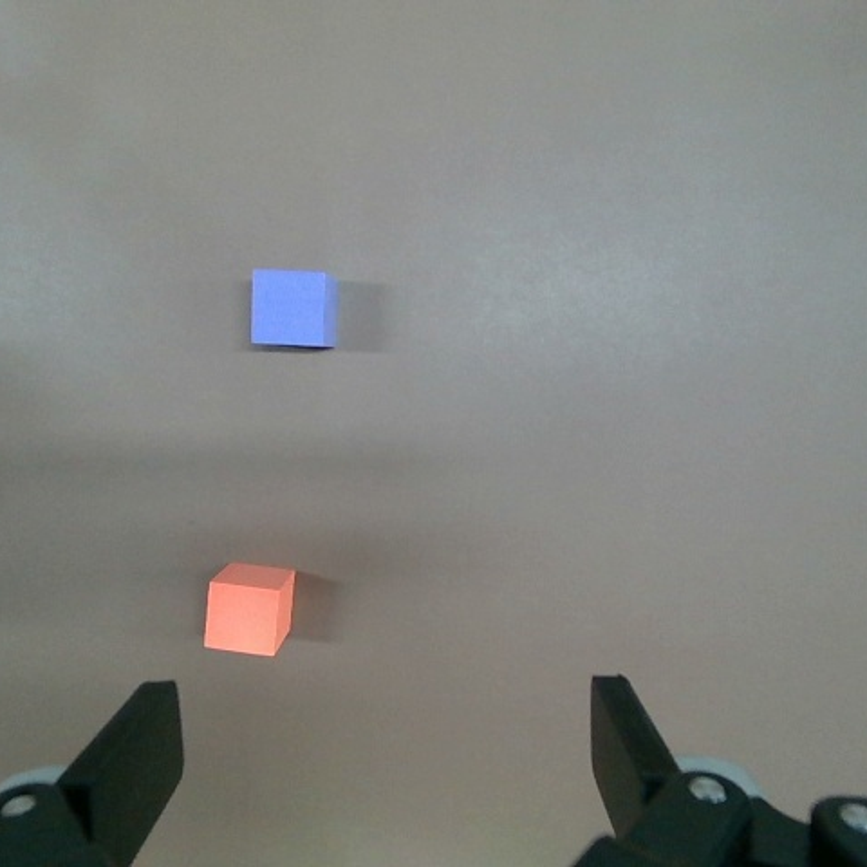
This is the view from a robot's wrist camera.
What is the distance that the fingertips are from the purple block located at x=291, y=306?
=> about 0.447 meters
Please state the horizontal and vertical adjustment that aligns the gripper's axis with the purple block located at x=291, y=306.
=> left by 0.099 meters, then up by 0.118 meters
